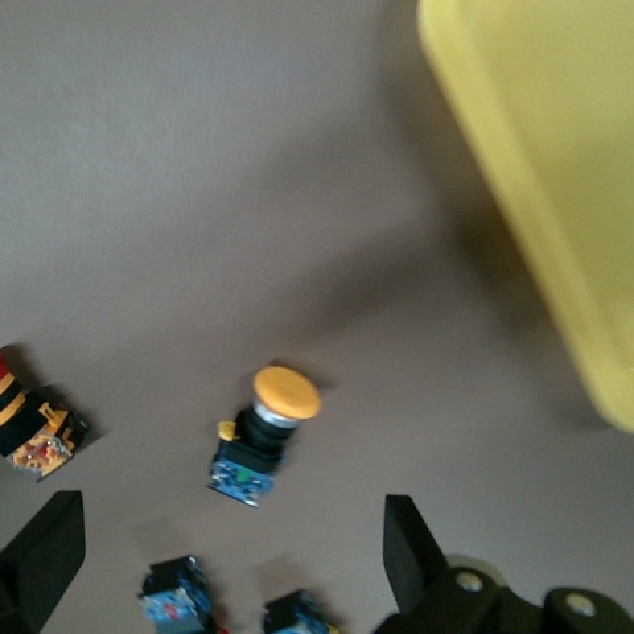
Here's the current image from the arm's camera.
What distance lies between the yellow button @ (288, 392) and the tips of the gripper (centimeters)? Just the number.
11.2

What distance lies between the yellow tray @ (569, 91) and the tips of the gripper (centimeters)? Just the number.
23.0

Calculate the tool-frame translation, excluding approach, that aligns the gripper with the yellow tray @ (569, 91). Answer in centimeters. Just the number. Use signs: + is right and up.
[14.8, 15.5]

